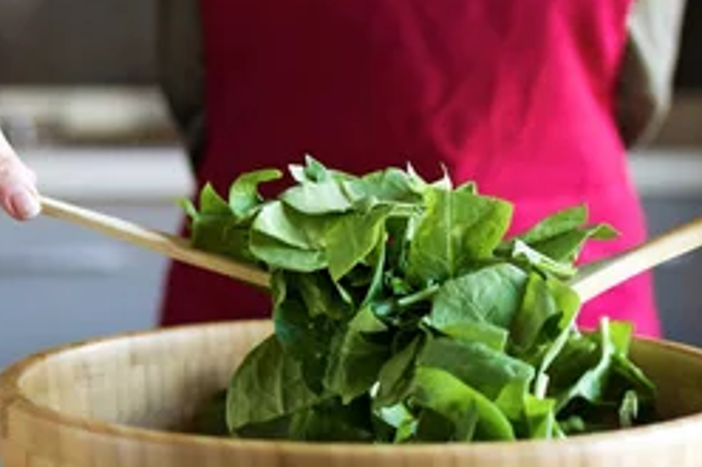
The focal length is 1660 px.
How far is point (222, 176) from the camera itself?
1.20 meters

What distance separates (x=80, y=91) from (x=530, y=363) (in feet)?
7.73

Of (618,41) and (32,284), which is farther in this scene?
(32,284)

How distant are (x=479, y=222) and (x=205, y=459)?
0.17 meters

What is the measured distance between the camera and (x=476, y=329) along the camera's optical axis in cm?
59

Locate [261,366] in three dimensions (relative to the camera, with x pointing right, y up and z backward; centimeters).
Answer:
(-3, -5, -63)

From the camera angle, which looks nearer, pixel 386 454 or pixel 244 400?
pixel 386 454

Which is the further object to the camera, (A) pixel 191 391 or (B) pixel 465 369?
(A) pixel 191 391

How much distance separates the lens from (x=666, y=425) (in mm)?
539

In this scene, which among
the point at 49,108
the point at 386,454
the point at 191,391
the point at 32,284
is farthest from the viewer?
the point at 49,108

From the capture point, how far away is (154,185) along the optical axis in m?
2.28

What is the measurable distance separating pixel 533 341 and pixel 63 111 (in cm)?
233

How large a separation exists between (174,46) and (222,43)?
0.19 ft

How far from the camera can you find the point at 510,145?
117 cm

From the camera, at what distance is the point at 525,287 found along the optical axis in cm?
61

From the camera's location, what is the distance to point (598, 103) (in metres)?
1.21

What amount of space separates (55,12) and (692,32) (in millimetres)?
1089

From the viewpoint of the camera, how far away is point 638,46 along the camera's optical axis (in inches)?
48.0

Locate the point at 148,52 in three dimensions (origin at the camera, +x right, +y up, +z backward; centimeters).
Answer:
(-35, 31, -291)

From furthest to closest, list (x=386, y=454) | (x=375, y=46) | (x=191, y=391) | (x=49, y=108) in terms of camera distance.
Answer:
(x=49, y=108)
(x=375, y=46)
(x=191, y=391)
(x=386, y=454)

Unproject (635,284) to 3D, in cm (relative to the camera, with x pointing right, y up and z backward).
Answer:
(20, -4, -117)

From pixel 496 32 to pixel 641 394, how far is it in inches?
21.1

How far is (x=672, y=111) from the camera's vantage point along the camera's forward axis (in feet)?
9.04
